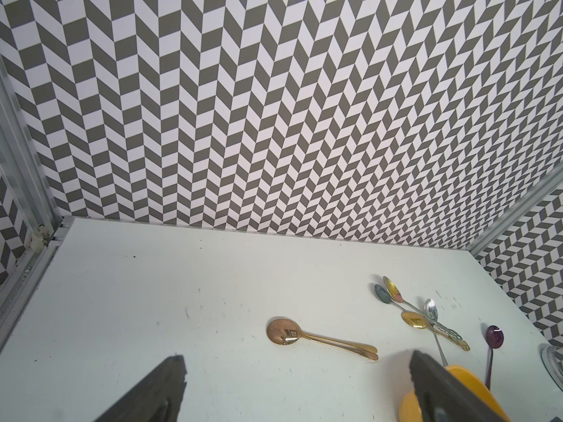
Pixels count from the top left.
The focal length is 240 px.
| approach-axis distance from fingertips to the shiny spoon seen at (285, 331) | 21.9 cm |
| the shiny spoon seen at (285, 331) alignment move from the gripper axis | 0.8 cm right and 25.0 cm down |
